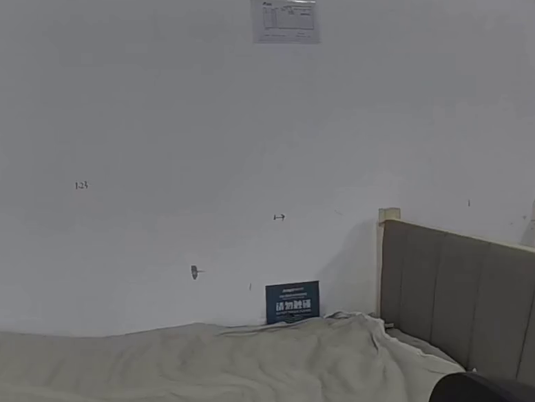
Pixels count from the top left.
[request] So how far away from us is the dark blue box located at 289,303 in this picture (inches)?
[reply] 47.8
